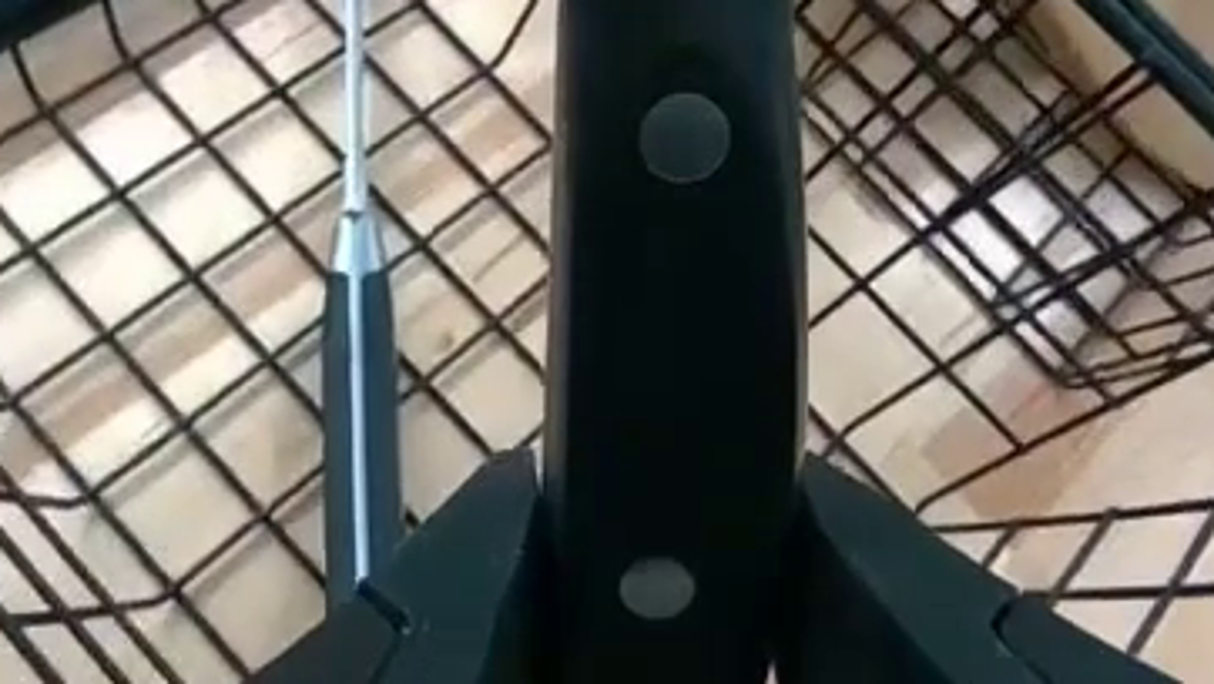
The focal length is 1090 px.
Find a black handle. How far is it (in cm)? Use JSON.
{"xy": [669, 477], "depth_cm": 8.2}
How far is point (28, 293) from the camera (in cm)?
25.7
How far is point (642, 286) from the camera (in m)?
0.078
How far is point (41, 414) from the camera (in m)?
0.248
